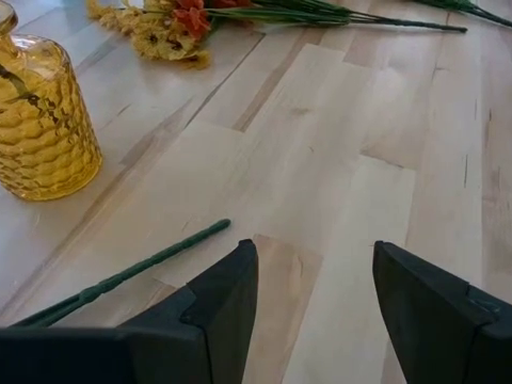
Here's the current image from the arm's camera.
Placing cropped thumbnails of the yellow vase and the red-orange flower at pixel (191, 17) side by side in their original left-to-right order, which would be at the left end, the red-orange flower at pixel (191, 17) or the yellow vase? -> the yellow vase
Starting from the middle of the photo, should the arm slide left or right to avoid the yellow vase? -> right
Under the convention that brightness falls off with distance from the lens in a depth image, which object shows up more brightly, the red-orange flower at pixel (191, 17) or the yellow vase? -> the yellow vase
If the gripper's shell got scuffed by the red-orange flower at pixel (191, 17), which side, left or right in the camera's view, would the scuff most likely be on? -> left
